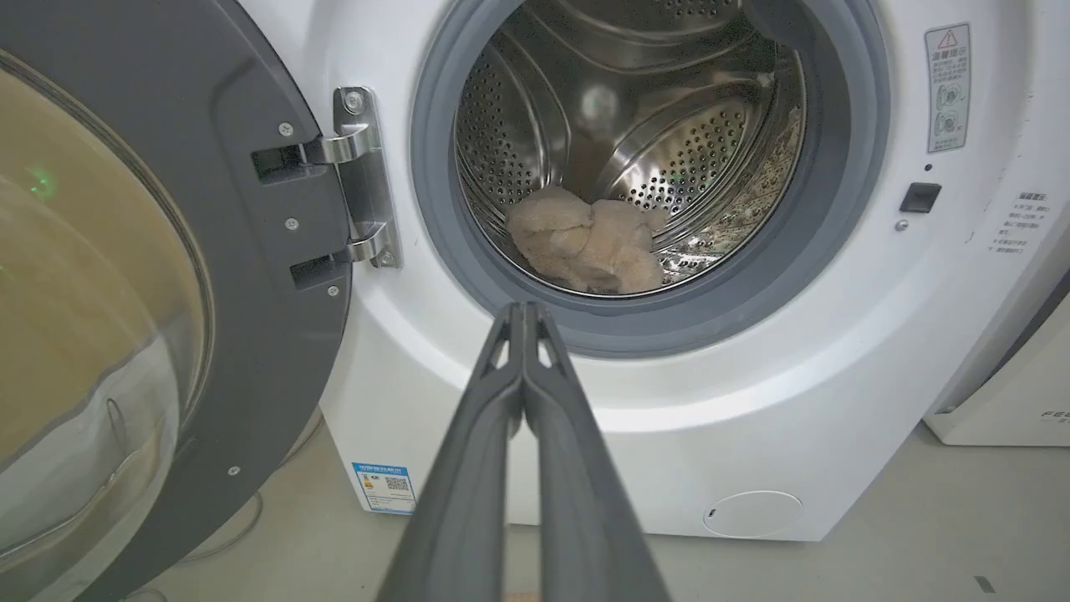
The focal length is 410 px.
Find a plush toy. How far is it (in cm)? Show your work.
Location: (581, 241)
Edges: (506, 224), (654, 258)
Span in the image = sqrt((654 - 506)^2 + (258 - 224)^2) = 152 px
Actual span: about 20.3 cm
Depth = focal length * actual span / span in the image = 410 * 20.3 / 152 = 54.8 cm
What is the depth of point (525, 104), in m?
0.608
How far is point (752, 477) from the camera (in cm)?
44.7
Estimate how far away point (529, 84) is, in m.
0.596
